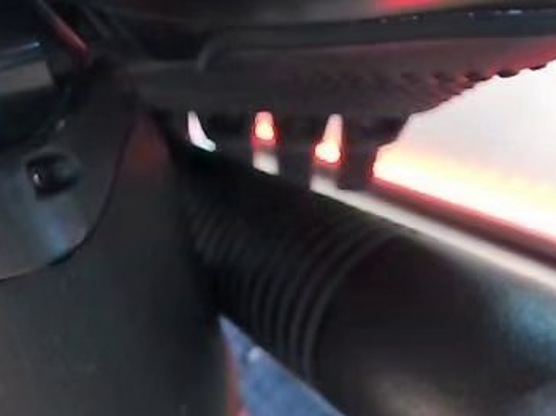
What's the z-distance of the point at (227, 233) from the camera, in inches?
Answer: Roughly 3.1 inches
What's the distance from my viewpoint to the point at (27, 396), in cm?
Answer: Roughly 5.7 centimetres
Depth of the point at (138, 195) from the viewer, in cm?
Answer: Roughly 6.2 centimetres
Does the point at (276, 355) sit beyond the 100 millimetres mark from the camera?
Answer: No
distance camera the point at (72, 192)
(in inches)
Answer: Roughly 2.1 inches
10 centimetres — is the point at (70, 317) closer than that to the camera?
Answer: Yes
